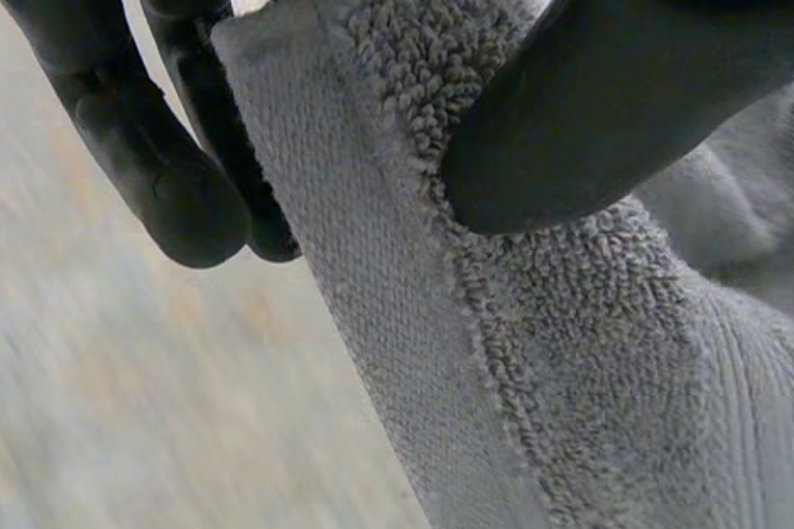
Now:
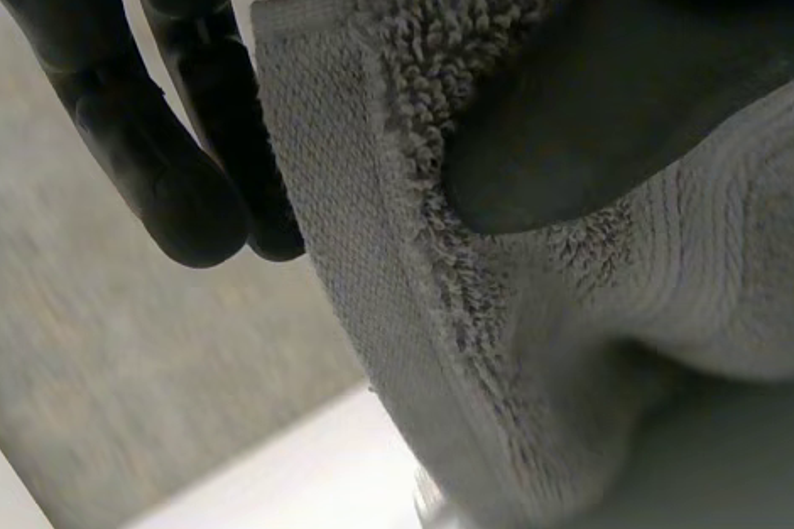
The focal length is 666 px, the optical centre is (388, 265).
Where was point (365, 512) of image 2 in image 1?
out of view
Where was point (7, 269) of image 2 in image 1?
out of view
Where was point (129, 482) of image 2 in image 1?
out of view
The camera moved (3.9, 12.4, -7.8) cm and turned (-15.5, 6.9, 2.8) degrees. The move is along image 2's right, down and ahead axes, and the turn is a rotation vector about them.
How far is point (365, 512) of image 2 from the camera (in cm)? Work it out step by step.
Same point in image 1: out of view, so can't triangulate
Depth ≈ 44.3 cm
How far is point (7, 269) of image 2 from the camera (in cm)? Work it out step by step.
Same point in image 1: out of view, so can't triangulate
Depth ≈ 60.6 cm
